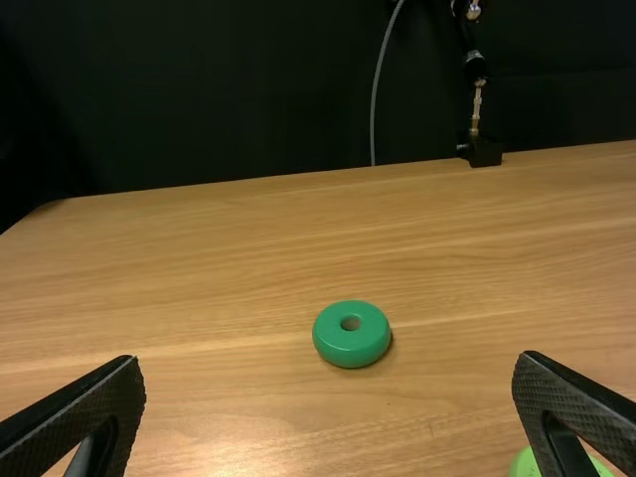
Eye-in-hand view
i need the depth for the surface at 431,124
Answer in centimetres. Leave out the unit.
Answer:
68.7
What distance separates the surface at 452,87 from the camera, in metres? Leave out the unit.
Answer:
0.657
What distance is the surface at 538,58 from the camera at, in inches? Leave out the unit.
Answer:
25.7
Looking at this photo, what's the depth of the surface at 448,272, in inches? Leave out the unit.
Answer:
14.2
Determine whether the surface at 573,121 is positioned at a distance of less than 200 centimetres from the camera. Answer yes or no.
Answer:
yes
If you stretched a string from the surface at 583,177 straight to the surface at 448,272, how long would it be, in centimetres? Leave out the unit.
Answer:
30.2
